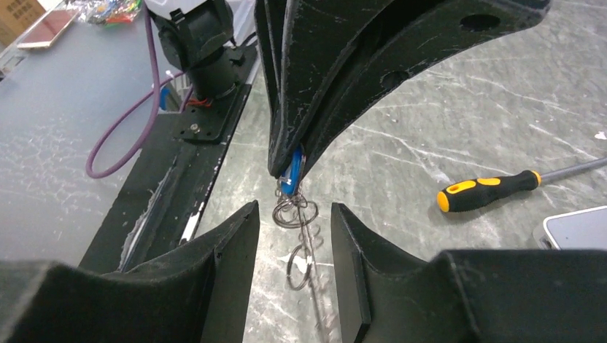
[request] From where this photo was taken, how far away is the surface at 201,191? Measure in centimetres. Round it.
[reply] Approximately 39cm.
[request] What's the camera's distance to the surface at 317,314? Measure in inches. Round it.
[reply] Around 11in.
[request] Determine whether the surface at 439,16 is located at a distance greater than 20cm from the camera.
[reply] no
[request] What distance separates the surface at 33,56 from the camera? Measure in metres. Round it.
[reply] 0.63m from the camera.
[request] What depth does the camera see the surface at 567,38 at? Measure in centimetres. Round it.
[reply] 43cm, roughly.
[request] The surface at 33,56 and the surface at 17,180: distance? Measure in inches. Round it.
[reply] Estimated: 13in.
